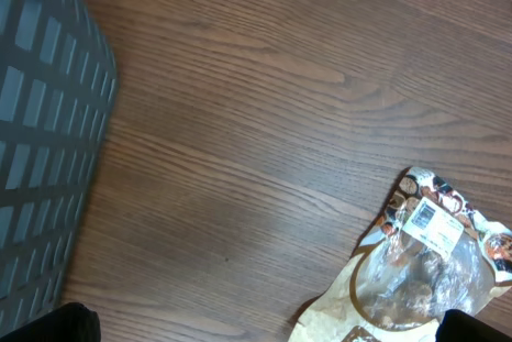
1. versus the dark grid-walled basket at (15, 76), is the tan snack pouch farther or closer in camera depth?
farther
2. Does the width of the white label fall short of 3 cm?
No
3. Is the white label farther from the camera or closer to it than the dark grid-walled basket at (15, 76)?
farther
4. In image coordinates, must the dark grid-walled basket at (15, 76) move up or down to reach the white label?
down
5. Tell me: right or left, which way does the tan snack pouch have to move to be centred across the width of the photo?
left
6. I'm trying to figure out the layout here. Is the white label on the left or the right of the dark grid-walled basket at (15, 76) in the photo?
right
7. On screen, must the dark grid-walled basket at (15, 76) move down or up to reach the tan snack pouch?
down
